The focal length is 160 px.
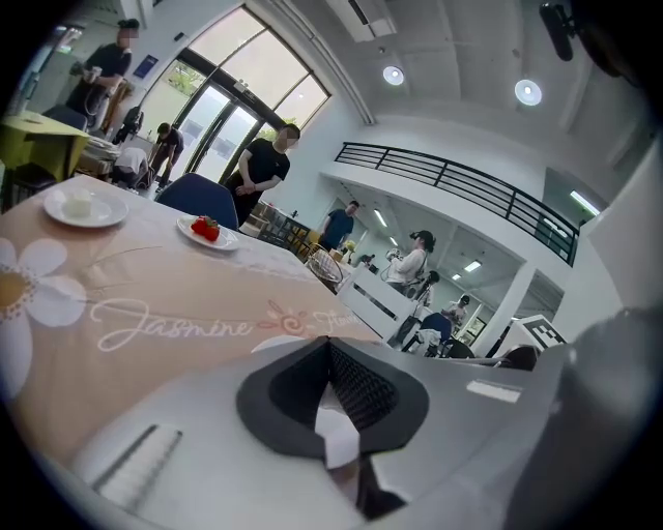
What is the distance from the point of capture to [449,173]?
8.322 feet

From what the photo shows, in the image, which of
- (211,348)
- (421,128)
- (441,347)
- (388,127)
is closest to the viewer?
(211,348)

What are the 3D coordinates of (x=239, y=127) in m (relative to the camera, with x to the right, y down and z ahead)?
(-1.899, -2.779, 2.381)

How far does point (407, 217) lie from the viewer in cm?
392.2

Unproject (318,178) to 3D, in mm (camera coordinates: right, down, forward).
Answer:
(-366, -2395, 4215)

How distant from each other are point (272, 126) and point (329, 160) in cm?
184.4

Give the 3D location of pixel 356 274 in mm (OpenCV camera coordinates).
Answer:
(140, 76, 845)

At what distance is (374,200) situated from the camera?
4410 mm

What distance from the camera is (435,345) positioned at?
5.197ft

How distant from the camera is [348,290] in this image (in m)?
0.839

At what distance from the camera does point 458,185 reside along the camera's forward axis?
241.7cm

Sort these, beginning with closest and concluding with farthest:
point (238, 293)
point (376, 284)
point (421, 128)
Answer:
point (238, 293), point (376, 284), point (421, 128)

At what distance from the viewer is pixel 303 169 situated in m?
3.796

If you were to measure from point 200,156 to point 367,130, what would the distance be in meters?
4.438

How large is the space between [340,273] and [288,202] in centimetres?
318.6

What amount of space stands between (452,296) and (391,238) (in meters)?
2.663

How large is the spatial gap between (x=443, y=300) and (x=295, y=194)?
17.230 ft

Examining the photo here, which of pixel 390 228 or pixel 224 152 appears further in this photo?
pixel 390 228

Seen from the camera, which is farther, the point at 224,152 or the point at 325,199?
the point at 325,199

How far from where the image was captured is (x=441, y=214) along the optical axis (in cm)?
249.9

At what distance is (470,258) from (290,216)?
171.17 inches

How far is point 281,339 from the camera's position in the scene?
0.179m

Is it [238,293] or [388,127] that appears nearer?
[238,293]
